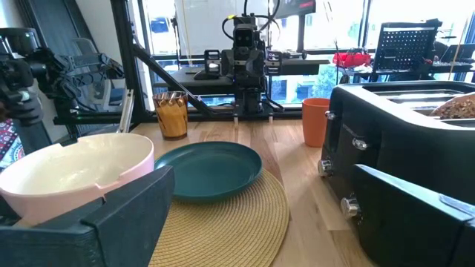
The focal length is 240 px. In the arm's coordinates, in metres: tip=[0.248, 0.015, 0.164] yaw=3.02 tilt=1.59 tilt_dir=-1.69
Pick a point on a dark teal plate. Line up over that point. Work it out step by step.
Dark teal plate: pixel (217, 166)
Going straight down, the gripper lands: below the image
Offset right in the image ~ -0.066 m
Offset up in the image ~ 0.330 m
Image right, in the arm's axes = (cos(yaw), sin(yaw)) = (cos(3.02), sin(3.02)) = (-0.993, 0.121)
Image up, in the arm's axes = (-sin(yaw), cos(yaw)) = (-0.121, -0.993)
Move = offset right * image right + offset up * image up = -0.066 * (-0.993, 0.121) + 0.330 * (-0.121, -0.993) = (0.026, -0.336) m
Target = tip + move = (0.248, 0.015) + (0.026, -0.336) = (0.274, -0.321) m
Length of the move = sqrt(0.026**2 + (-0.336)**2) = 0.337 m
Already lined up (within 0.02 m)? 0.337 >= 0.02, so no
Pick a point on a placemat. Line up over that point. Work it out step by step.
Placemat: pixel (226, 233)
Going straight down, the gripper lands: below the image
Offset right in the image ~ -0.037 m
Offset up in the image ~ 0.159 m
Image right, in the arm's axes = (cos(yaw), sin(yaw)) = (cos(3.02), sin(3.02)) = (-0.993, 0.121)
Image up, in the arm's axes = (-sin(yaw), cos(yaw)) = (-0.121, -0.993)
Move = offset right * image right + offset up * image up = -0.037 * (-0.993, 0.121) + 0.159 * (-0.121, -0.993) = (0.018, -0.162) m
Target = tip + move = (0.248, 0.015) + (0.018, -0.162) = (0.266, -0.147) m
Length of the move = sqrt(0.018**2 + (-0.162)**2) = 0.163 m
Already lined up (within 0.02 m)? 0.163 >= 0.02, so no
